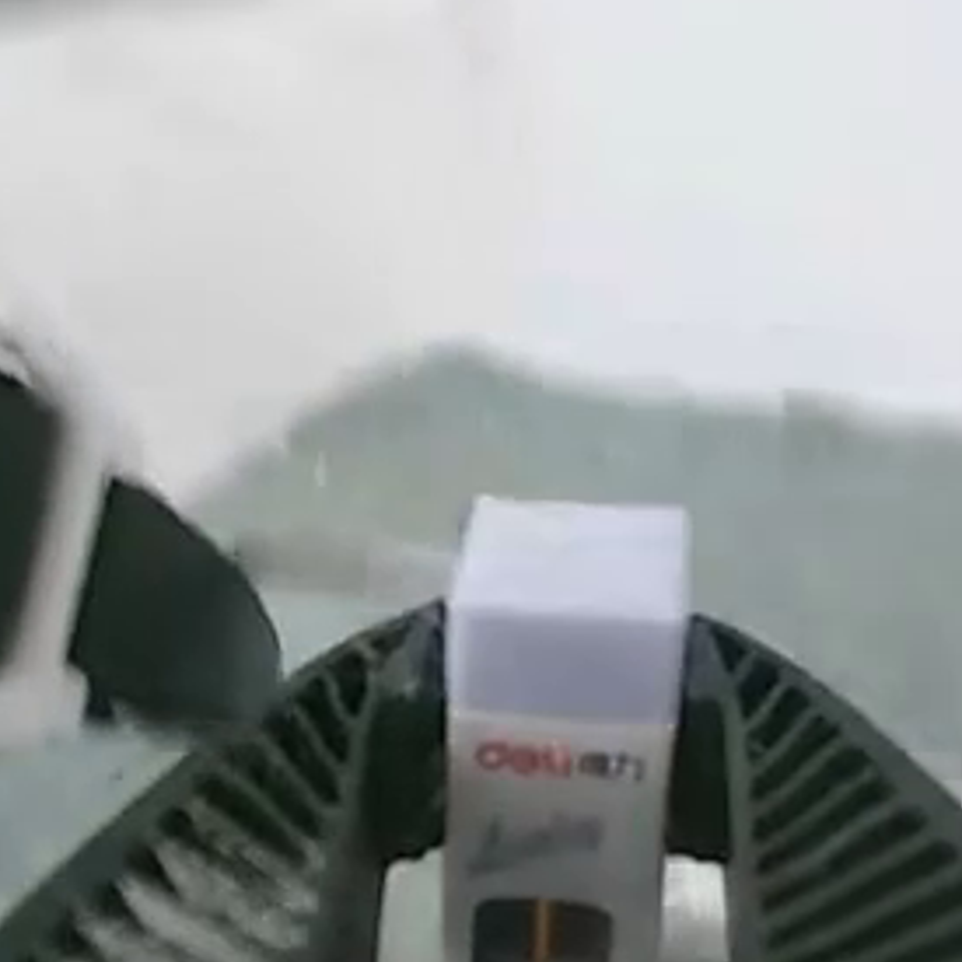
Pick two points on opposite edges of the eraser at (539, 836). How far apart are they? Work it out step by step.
True size ≈ 1.6 cm
Edge pixels: (444, 835), (661, 839)
Apparent size = sqrt((661 - 444)^2 + (839 - 835)^2) = 217 px
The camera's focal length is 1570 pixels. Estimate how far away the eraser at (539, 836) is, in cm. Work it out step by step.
Distance = focal length * true size / apparent size = 1570 * 1.6 / 217 = 11.6 cm
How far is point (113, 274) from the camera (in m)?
0.953
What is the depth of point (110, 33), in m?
0.842
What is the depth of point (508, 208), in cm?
69.6
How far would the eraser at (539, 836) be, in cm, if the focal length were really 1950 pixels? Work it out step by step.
Distance = focal length * true size / apparent size = 1950 * 1.6 / 217 = 14.4 cm
